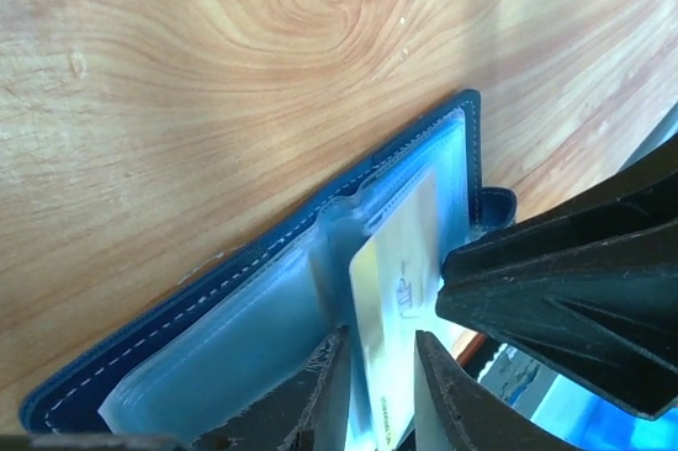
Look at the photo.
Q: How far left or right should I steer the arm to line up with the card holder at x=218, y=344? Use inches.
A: left: 1.4
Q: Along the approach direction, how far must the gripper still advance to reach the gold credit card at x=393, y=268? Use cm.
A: 2.1
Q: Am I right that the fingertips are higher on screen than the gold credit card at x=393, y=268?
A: no
